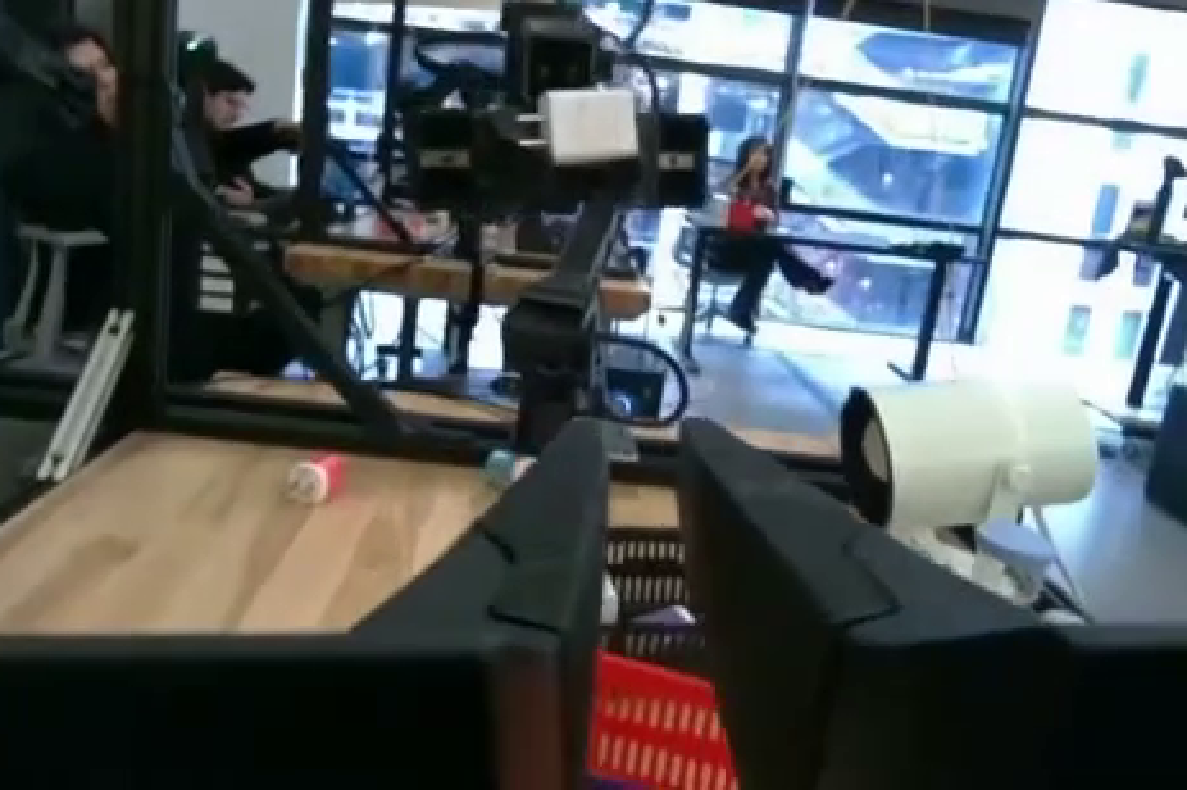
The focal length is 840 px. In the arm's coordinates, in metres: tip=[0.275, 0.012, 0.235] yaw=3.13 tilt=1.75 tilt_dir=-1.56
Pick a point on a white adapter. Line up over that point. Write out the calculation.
White adapter: pixel (590, 114)
Spot straight below the gripper: below the image
Gap right in the image ~ -0.010 m
Gap up in the image ~ 0.348 m
Image right, in the arm's axes = (cos(yaw), sin(yaw)) = (cos(3.13), sin(3.13)) = (-1.000, 0.012)
Image up, in the arm's axes = (-sin(yaw), cos(yaw)) = (-0.012, -1.000)
Move = gap right * image right + gap up * image up = -0.010 * (-1.000, 0.012) + 0.348 * (-0.012, -1.000) = (0.006, -0.348) m
New position = tip + move = (0.275, 0.012) + (0.006, -0.348) = (0.281, -0.336) m
Length of the move = sqrt(0.006**2 + (-0.348)**2) = 0.348 m
Already lined up (within 0.02 m)? 0.348 >= 0.02, so no
